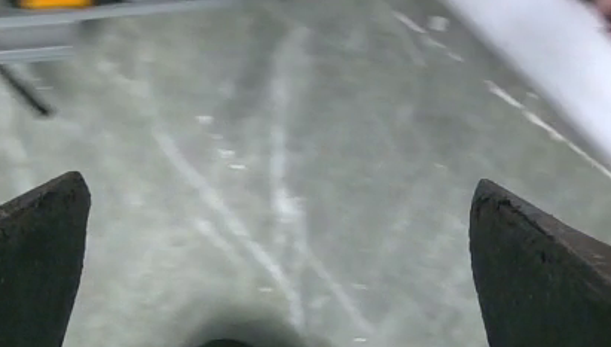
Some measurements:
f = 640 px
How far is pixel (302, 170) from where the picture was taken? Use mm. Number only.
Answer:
334
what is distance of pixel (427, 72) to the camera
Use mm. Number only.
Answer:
324
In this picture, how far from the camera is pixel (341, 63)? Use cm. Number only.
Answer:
32.3
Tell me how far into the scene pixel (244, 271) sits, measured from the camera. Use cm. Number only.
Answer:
34.5
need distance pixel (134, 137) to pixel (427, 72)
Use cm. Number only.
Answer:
15.4
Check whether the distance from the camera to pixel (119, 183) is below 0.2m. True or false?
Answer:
False.
